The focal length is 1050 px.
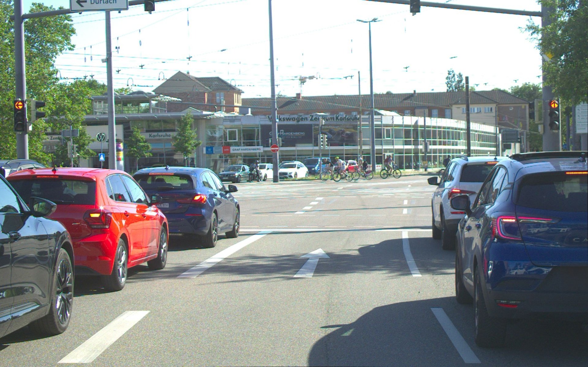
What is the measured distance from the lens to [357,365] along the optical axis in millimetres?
8083

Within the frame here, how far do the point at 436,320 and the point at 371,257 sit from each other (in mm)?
6815

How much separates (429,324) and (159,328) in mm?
2535

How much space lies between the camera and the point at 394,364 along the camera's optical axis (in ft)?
26.3

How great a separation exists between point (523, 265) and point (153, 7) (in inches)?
798

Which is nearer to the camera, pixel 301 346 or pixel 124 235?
pixel 301 346

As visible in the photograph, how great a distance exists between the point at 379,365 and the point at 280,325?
2073mm

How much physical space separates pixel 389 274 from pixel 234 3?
18865 millimetres

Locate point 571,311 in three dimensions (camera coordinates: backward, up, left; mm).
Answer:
(-7743, -968, -2060)

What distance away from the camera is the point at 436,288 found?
499 inches

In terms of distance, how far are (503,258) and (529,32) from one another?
13040mm

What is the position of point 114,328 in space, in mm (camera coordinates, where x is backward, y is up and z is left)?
(-9571, -1348, 1616)

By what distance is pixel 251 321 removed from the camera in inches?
402

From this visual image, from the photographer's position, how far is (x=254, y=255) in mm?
17163

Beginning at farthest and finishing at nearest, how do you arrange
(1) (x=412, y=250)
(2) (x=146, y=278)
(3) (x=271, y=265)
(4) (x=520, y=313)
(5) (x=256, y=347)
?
(1) (x=412, y=250)
(3) (x=271, y=265)
(2) (x=146, y=278)
(5) (x=256, y=347)
(4) (x=520, y=313)

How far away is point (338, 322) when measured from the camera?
390 inches

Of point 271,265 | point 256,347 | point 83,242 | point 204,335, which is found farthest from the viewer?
point 271,265

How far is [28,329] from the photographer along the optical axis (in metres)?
8.76

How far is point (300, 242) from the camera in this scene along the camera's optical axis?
20.2 metres

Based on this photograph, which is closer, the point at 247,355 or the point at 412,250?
the point at 247,355

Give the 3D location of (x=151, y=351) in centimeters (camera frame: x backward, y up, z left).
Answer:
(-848, -138, 114)

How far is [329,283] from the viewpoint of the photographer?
13.2 meters

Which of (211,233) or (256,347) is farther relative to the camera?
(211,233)
